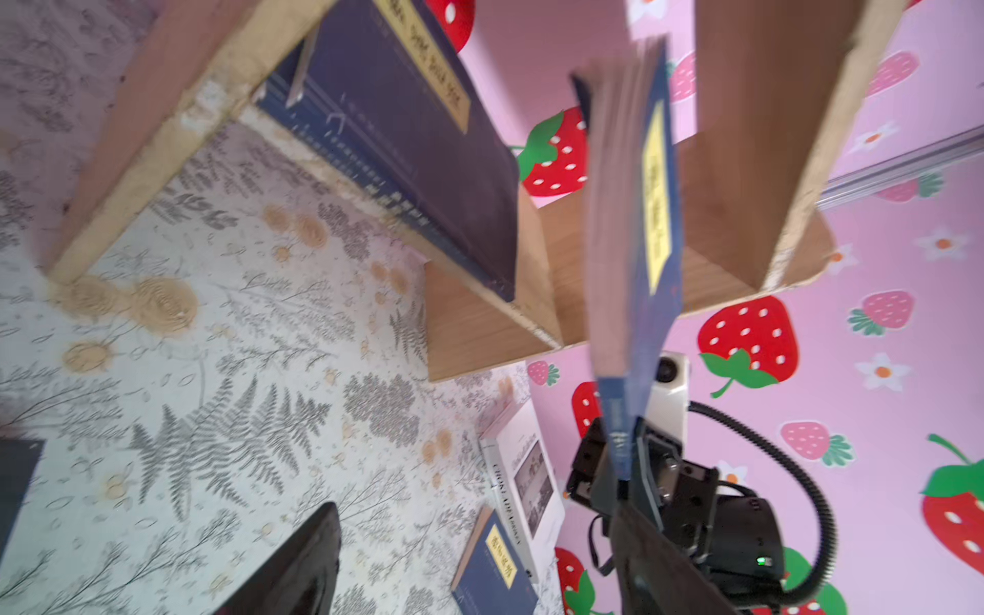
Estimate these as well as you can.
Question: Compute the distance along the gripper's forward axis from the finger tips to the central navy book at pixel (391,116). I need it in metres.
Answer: 0.14 metres

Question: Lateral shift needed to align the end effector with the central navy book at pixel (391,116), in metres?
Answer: 0.04 metres left

